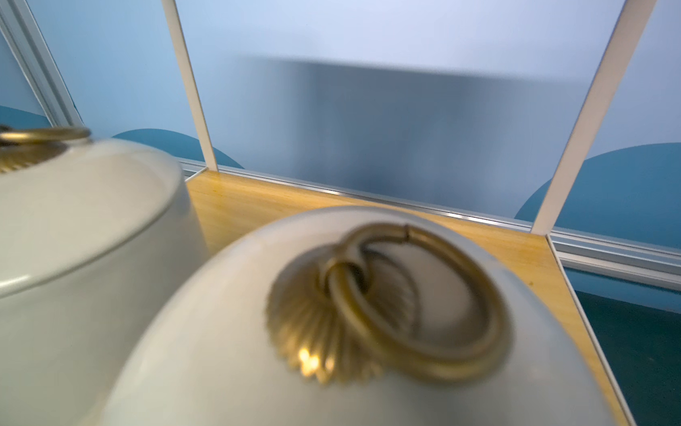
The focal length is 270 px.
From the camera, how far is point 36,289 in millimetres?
66

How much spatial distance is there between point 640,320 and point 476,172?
267mm

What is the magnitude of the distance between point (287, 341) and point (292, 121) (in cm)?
38.5

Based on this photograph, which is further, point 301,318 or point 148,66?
point 148,66

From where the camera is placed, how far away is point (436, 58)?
0.302 metres

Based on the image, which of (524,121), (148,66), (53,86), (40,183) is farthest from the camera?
(53,86)

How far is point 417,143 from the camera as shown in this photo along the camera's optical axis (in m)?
0.354

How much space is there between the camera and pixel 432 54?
11.87 inches

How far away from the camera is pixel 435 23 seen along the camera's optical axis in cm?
28.7

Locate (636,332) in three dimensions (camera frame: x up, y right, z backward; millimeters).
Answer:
(-134, 357, -329)

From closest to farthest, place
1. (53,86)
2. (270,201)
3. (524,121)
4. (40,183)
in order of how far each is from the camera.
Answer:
(40,183) < (270,201) < (524,121) < (53,86)

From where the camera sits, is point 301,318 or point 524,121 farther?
point 524,121

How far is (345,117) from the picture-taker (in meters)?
0.369

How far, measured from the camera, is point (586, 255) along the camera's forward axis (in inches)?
12.54

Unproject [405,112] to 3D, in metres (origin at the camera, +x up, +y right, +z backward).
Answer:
(0.120, 0.083, -0.341)

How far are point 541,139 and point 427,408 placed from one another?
35.9 centimetres

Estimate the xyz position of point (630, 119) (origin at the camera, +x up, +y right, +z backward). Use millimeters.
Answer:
(90, 299, -272)

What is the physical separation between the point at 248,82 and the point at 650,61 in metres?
0.454

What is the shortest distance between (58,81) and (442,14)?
2.078 feet

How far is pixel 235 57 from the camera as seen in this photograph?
37.5 centimetres

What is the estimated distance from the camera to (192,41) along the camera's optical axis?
382 mm

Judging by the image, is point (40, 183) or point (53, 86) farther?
point (53, 86)

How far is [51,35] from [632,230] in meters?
0.905
